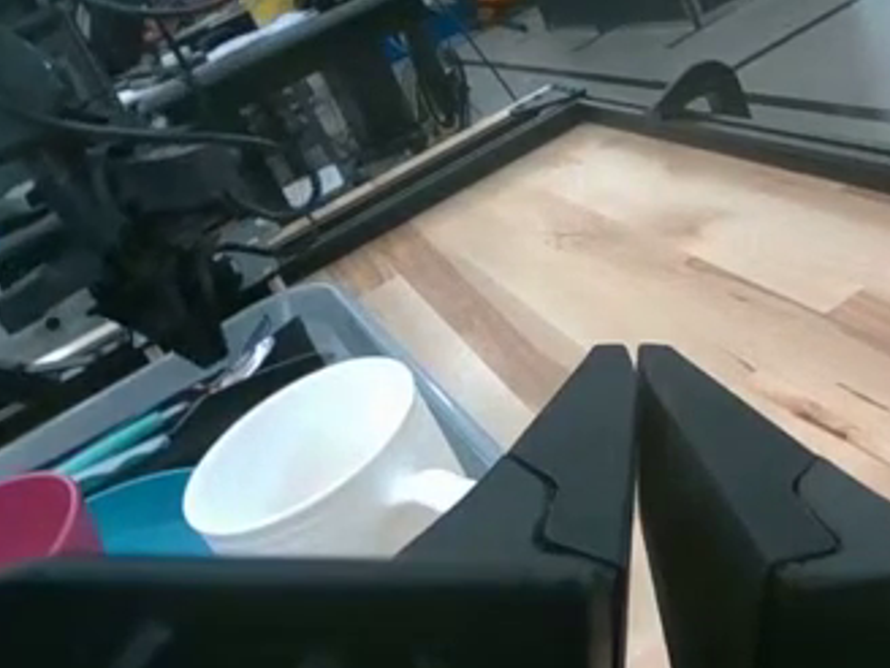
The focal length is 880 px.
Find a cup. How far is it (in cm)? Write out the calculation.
Pixel: (329, 476)
Endpoints: (208, 542), (432, 419)
Span in the image = √((432 - 208)² + (542 - 419)²) = 256 px
Physical span ≈ 7.7 cm
Depth = focal length × physical span / span in the image = 880 × 7.7 / 256 = 26.5 cm
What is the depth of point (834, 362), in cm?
37.8
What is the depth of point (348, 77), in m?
1.33
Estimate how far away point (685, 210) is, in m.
0.57
